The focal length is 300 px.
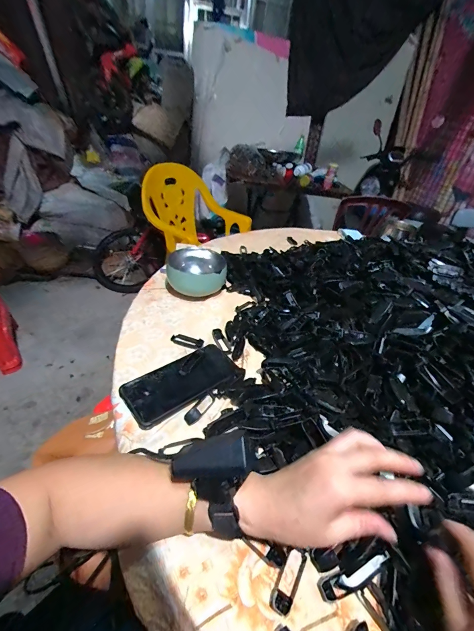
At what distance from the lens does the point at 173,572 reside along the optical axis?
0.876ft

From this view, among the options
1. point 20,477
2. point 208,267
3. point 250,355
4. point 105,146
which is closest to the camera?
point 20,477

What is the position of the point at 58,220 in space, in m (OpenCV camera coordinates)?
(-1.232, -0.660, 2.038)

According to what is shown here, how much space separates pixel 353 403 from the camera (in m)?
0.374

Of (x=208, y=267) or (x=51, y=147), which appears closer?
(x=208, y=267)

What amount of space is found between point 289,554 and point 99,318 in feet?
5.455

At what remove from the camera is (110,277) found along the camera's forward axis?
201.4cm

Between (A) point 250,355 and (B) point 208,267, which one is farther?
(B) point 208,267

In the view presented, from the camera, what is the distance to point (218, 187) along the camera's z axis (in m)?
2.111

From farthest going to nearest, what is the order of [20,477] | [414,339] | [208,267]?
[208,267], [414,339], [20,477]

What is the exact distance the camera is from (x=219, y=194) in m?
2.093

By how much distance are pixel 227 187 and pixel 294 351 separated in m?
1.795

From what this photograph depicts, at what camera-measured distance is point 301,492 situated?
0.241 meters

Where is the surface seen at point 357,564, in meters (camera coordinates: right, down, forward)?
(0.111, 0.231, 0.274)

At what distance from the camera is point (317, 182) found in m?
1.935

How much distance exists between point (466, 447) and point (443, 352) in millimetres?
124

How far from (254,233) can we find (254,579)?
2.802 ft

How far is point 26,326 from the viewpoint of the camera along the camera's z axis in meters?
1.574

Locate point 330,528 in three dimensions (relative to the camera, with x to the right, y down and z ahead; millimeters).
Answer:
(75, 172, 238)

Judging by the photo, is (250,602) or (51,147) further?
(51,147)

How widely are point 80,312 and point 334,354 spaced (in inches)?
66.14

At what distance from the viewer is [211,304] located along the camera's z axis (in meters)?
0.600

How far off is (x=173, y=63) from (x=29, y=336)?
2.208m
